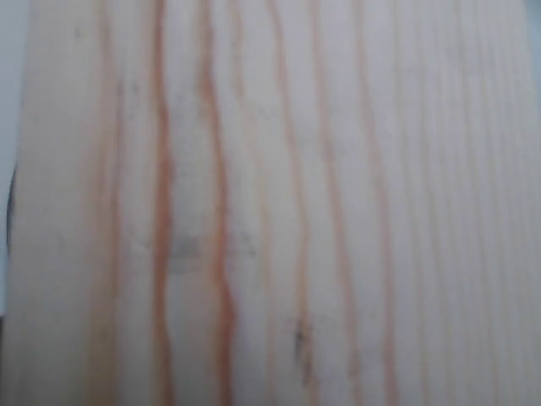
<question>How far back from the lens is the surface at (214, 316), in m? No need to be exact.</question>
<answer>Approximately 0.04 m.</answer>
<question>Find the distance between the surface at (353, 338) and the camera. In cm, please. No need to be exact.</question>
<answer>5 cm or so.</answer>
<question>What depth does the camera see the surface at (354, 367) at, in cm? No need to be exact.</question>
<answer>4 cm, roughly.</answer>
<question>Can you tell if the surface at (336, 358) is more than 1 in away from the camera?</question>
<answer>yes</answer>
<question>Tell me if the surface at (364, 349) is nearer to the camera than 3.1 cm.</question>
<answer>no</answer>
